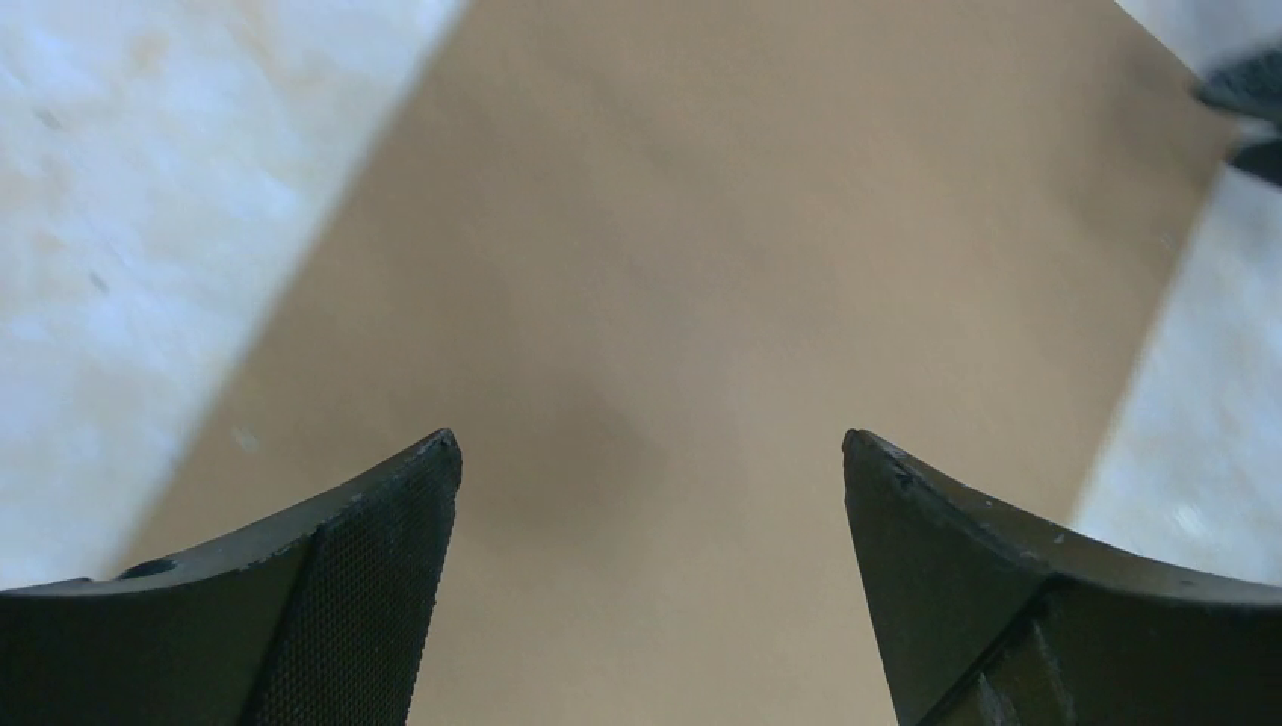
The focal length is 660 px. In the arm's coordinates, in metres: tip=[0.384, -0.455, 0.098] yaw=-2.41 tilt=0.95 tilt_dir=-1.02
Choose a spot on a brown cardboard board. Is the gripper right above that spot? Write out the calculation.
Brown cardboard board: at (732, 227)
Where the gripper would land: (596, 433)
Error right in the picture ≈ 0.048 m
Error up in the picture ≈ 0.073 m
Picture right, in the arm's axes = (cos(yaw), sin(yaw)) = (cos(-2.41), sin(-2.41)) = (-0.744, -0.668)
Picture up, in the arm's axes = (-sin(yaw), cos(yaw)) = (0.668, -0.744)
Move = error right × picture right + error up × picture up = 0.048 × (-0.744, -0.668) + 0.073 × (0.668, -0.744) = (0.013, -0.086) m
Target = tip + move = (0.384, -0.455) + (0.013, -0.086) = (0.397, -0.541) m
Distance to move = √(0.013² + (-0.086)²) = 0.087 m
Lined up (within 0.02 m)? 0.087 ≥ 0.02, so no
